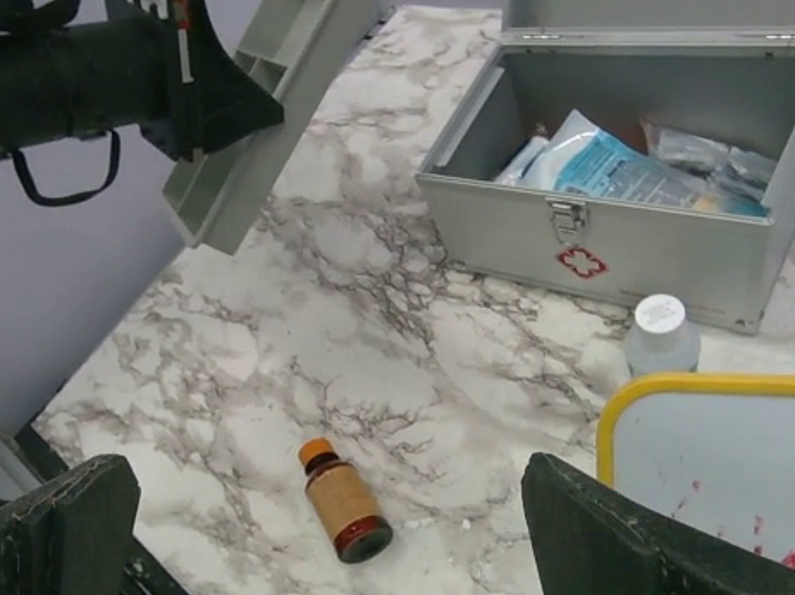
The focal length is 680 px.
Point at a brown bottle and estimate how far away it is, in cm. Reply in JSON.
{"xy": [348, 509], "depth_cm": 49.1}
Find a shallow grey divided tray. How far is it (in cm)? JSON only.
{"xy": [289, 19], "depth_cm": 53.4}
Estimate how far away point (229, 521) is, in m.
0.580
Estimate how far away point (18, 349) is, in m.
0.754
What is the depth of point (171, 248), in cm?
84.0
